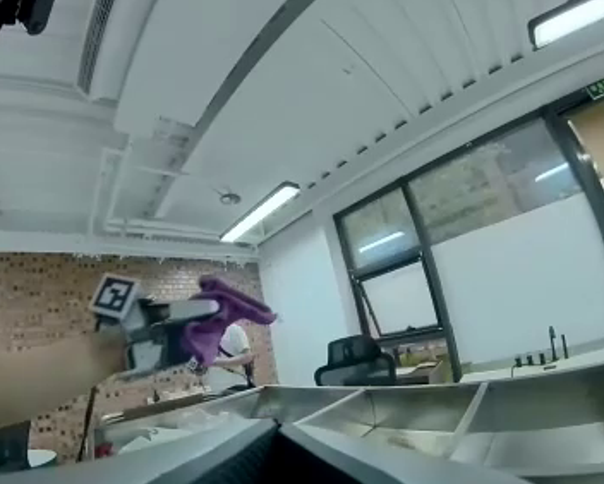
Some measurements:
Give me the depth of point column 476, row 235. Answer in cm.
Answer:
Its depth is about 234 centimeters.
Given point column 407, row 194 and the purple cloth at column 235, row 304, return the one closer to the camera.
Answer:
The purple cloth at column 235, row 304, by the look of it.
Point column 333, row 273 vs point column 247, row 158: is the first one nearer the camera? Write 1 for yes and 0 for no.
Answer:
0
From where the camera is, is point column 254, row 265 the more distant one compared to point column 316, row 210? Write 1 for yes and 0 for no.
Answer:
1
Guess how far point column 306, row 306 is from the lens. Answer in cm.
Answer:
It's about 328 centimeters away.
